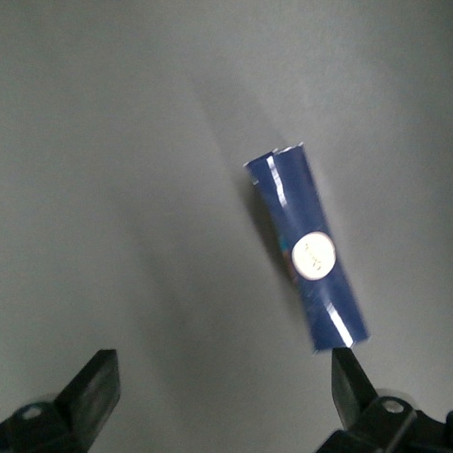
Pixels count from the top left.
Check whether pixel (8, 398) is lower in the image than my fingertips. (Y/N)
Y.

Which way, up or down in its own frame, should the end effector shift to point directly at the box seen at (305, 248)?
Up.

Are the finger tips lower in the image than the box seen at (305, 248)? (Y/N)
Y.

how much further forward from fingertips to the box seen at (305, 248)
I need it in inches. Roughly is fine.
Approximately 4 inches.

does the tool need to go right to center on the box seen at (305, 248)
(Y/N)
Y.

